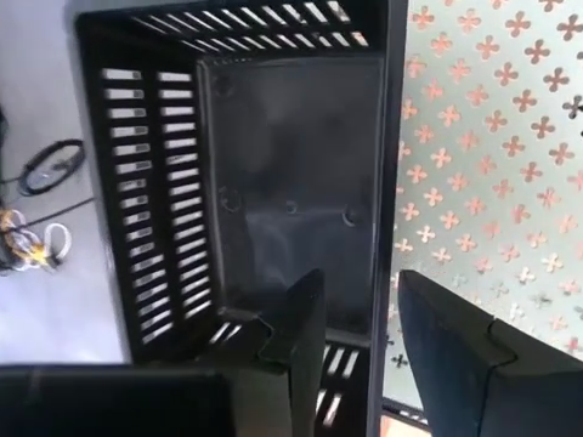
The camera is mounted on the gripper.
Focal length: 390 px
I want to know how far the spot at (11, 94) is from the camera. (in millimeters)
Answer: The camera is 1797mm from the spot at (11, 94).
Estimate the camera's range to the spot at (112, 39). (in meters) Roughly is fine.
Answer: That's 0.14m.
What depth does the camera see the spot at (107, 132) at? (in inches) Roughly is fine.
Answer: Approximately 6in.
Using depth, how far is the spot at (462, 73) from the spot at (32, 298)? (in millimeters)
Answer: I'd say 2541mm.
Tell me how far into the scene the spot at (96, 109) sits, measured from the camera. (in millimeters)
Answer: Around 139mm.
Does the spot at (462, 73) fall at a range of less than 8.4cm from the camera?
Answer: No.
